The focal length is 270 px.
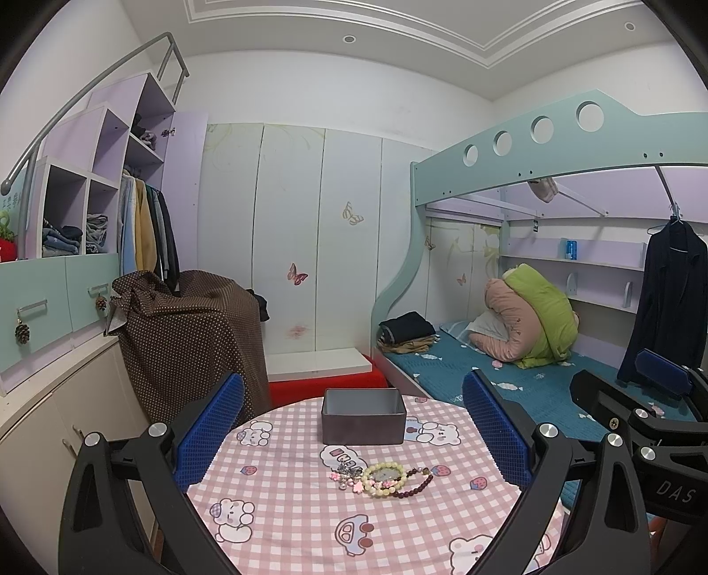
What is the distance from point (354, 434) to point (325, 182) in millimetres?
1546

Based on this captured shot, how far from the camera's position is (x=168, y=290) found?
1099mm

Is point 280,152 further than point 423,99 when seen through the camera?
No

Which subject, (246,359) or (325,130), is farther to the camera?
(325,130)

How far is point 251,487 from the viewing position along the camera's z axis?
1.016ft

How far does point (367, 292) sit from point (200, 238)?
113.6 centimetres

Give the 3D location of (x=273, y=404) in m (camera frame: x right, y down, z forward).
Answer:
(-0.441, 0.584, 1.349)

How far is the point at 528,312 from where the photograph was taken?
136.4 cm

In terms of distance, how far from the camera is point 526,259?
1855mm

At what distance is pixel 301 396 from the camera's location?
4.588ft

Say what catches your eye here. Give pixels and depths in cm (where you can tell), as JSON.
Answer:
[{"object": "pink checked cloth", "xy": [309, 521], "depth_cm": 26.1}, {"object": "pale yellow bead bracelet", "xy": [383, 478]}, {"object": "white board", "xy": [322, 371], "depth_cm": 148.0}, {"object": "open grey metal box", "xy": [363, 416], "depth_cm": 42.3}, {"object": "dark red bead bracelet", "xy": [418, 483]}, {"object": "brown dotted cover", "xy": [194, 335], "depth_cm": 80.8}]

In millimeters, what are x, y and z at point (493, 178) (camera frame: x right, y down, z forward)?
(628, -537, 1055)

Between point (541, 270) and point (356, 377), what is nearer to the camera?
point (356, 377)

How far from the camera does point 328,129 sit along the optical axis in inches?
62.07

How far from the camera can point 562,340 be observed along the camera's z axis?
124.6cm

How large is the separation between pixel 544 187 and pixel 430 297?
120.9cm

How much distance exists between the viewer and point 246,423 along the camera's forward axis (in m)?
0.471

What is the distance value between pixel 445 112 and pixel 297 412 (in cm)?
237.1
